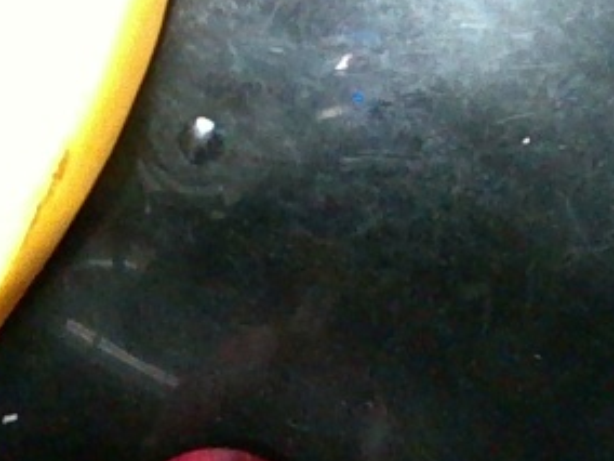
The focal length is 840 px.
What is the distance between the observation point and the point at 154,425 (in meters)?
0.199

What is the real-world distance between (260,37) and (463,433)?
0.099m

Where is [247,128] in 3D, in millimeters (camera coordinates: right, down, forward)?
(-13, -22, 178)

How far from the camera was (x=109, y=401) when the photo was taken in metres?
0.198

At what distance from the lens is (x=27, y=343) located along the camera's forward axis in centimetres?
19.6

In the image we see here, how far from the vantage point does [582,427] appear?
19.1 centimetres

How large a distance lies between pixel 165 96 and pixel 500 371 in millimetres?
95

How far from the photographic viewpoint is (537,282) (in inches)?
7.18

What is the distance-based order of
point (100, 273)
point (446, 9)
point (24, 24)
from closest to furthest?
point (24, 24), point (446, 9), point (100, 273)

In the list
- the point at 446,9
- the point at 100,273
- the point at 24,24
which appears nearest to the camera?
the point at 24,24

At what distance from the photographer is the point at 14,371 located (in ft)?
0.650

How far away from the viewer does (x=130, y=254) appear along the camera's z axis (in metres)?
0.188

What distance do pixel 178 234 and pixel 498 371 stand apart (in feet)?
0.253

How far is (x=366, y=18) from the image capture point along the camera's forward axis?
17.0cm

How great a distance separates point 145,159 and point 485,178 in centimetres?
7.3

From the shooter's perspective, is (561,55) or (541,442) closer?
(561,55)

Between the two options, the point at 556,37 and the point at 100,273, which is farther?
the point at 100,273

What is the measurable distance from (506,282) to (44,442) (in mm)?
117

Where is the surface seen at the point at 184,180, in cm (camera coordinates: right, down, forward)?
(-2.7, -1.1, 18.3)

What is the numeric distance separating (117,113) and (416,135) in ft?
0.204

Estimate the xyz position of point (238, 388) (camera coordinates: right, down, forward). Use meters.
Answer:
(-0.016, 0.037, 0.195)

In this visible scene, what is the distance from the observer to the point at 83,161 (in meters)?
0.150

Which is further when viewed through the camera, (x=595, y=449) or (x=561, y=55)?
(x=595, y=449)
